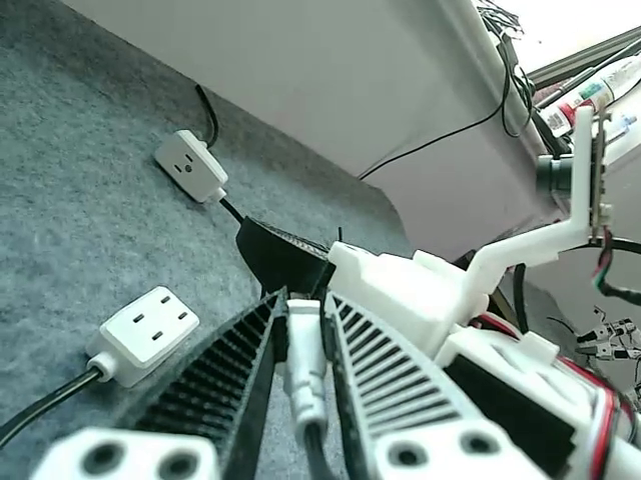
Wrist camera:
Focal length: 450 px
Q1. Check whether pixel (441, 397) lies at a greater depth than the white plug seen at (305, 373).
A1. Nope

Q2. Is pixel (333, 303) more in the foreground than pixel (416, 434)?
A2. Nope

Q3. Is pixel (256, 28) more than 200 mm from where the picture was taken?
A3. Yep

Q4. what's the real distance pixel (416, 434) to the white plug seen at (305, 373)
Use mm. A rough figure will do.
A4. 44

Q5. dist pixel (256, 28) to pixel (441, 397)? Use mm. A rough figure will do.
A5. 501

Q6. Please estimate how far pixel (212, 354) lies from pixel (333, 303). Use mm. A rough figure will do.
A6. 37

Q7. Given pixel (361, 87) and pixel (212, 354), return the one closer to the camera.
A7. pixel (212, 354)

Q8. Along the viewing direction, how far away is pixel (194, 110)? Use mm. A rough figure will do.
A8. 460

